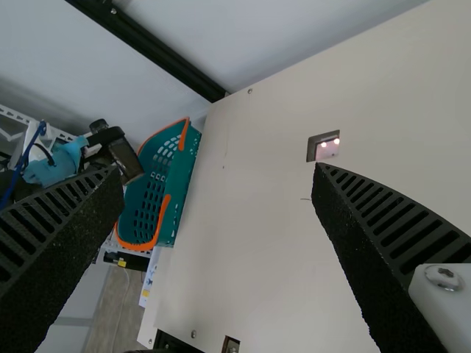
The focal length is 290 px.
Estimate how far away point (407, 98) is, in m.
0.420
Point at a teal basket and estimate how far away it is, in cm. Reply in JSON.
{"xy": [148, 222], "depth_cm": 92.3}
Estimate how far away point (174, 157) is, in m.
0.741
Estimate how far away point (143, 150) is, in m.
0.953
